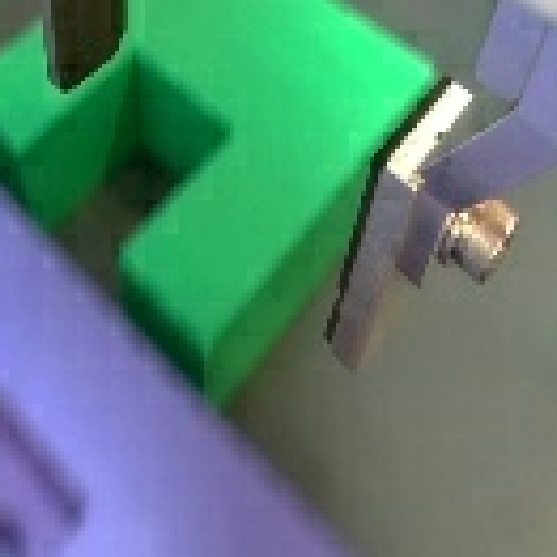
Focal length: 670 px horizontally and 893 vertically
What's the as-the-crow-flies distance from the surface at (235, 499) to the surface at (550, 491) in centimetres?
10.3 cm.
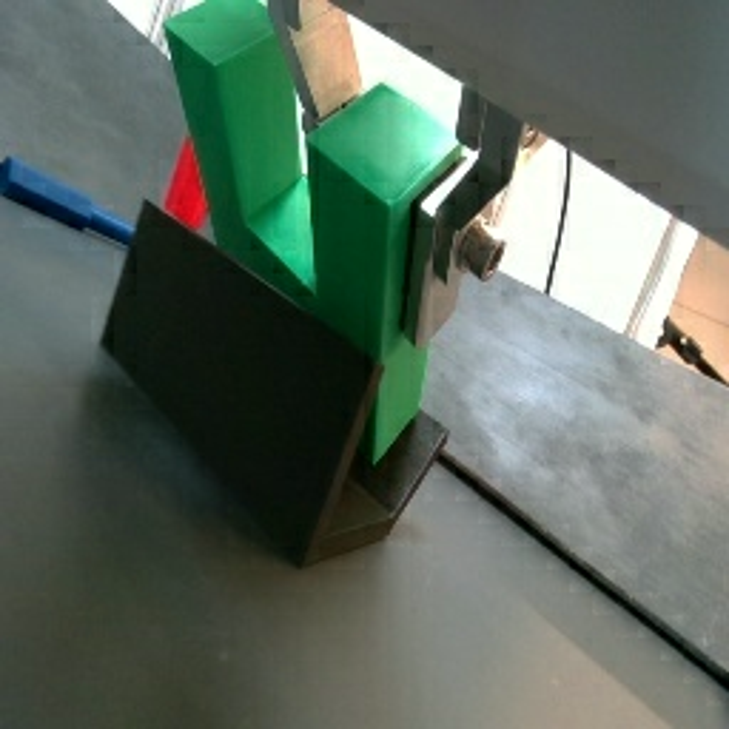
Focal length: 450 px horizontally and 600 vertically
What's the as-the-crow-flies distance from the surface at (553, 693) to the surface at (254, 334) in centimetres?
13.0 cm.
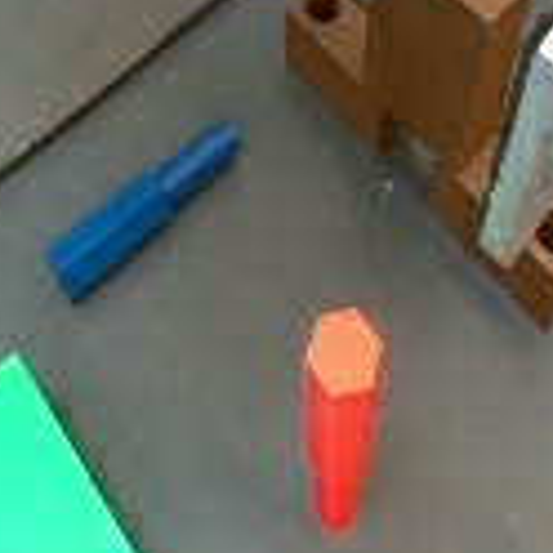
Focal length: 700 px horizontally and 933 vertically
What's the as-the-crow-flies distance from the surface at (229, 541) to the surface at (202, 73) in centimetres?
19.4 cm.
